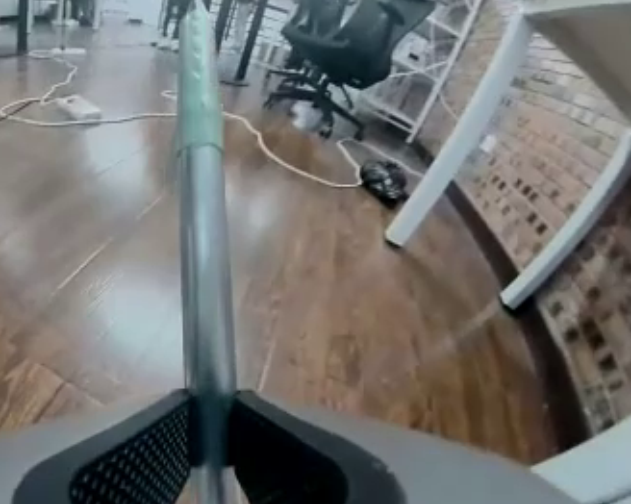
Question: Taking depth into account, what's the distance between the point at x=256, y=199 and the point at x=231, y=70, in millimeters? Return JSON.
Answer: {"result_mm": 2117}

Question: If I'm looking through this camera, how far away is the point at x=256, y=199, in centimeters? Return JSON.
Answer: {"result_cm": 74.6}

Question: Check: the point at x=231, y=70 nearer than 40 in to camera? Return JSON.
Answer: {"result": false}

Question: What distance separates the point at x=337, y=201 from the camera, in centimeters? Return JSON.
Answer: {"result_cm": 96.3}

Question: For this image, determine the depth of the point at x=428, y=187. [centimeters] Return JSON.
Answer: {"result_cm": 80.9}

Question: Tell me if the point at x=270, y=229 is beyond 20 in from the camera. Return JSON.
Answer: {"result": true}

